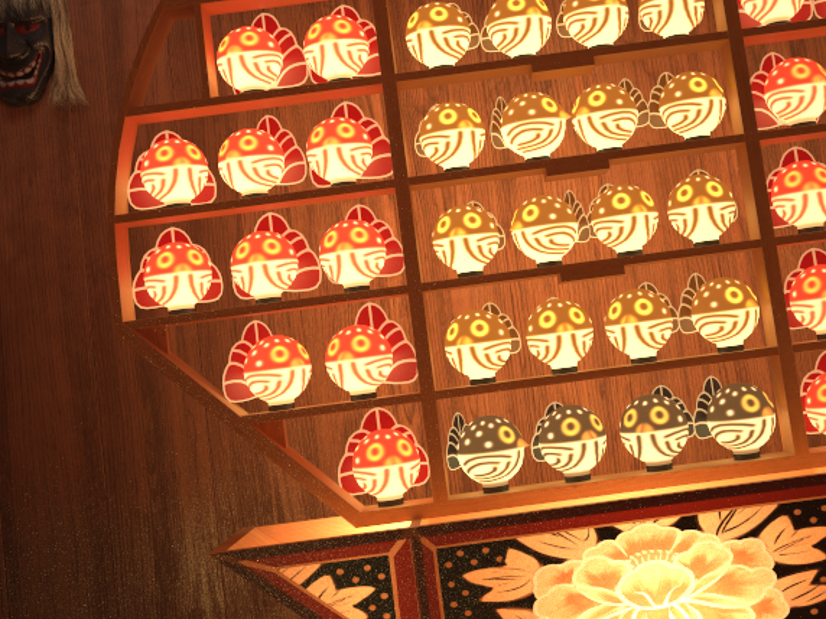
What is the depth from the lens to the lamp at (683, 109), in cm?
270.0
